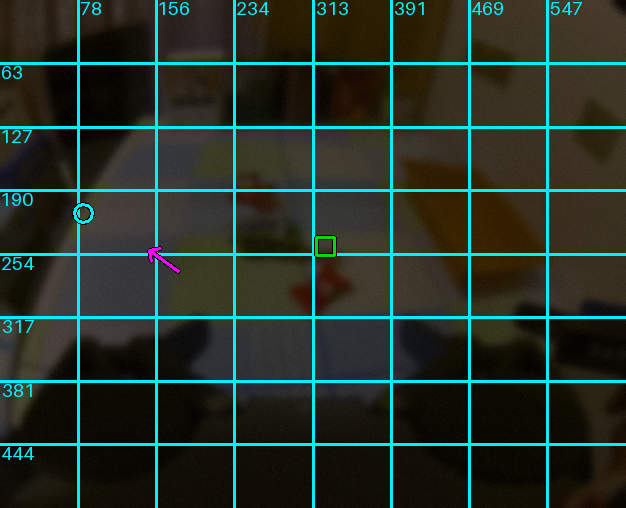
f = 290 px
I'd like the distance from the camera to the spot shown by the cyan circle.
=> Maybe 39.9cm.
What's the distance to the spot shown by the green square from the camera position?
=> 41.4cm.
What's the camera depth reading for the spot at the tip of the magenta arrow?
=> Close to 36.9cm.
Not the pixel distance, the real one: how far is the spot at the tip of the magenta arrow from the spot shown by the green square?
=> Roughly 25.0cm.
